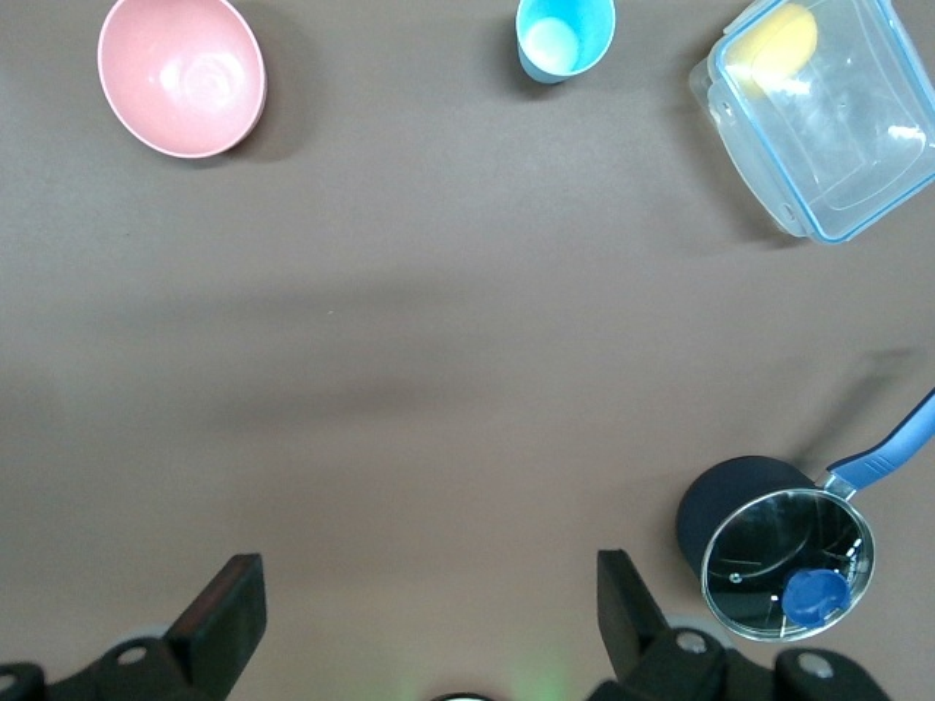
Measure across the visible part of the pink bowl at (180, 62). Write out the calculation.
Real span ≈ 13.7 cm
Edges: (101, 78), (265, 78)
Span in the image = 265 − 101 = 164 px
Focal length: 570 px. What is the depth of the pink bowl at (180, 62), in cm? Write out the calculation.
Distance from the camera = focal length × real span ÷ span in the image = 570 × 13.7 ÷ 164 = 47.6 cm
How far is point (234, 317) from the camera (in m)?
0.566
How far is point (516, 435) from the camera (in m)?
0.602
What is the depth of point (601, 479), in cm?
61.6
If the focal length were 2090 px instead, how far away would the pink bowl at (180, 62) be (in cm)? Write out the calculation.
Distance from the camera = focal length × real span ÷ span in the image = 2090 × 13.7 ÷ 164 = 174.6 cm
